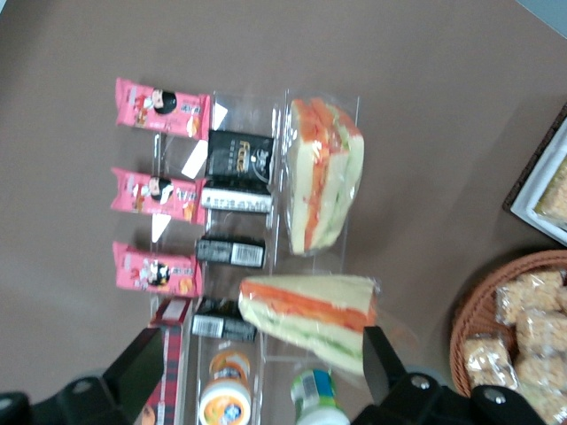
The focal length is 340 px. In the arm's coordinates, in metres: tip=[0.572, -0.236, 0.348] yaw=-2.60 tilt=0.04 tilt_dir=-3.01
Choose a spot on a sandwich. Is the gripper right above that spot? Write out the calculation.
Sandwich: at (309, 315)
Spot straight below the gripper: (272, 214)
Gap right in the picture ≈ 0.034 m
Gap up in the picture ≈ -0.059 m
Picture right, in the arm's axes = (cos(yaw), sin(yaw)) = (cos(-2.60), sin(-2.60)) = (-0.857, -0.516)
Picture up, in the arm's axes = (-sin(yaw), cos(yaw)) = (0.516, -0.857)
Move = gap right * picture right + gap up * picture up = 0.034 * (-0.857, -0.516) + (-0.059) * (0.516, -0.857) = (-0.060, 0.033) m
Goal = tip + move = (0.572, -0.236) + (-0.060, 0.033) = (0.512, -0.203) m
Length of the move = sqrt((-0.060)^2 + 0.033^2) = 0.068 m
Lined up (within 0.02 m)? 0.068 >= 0.02, so no
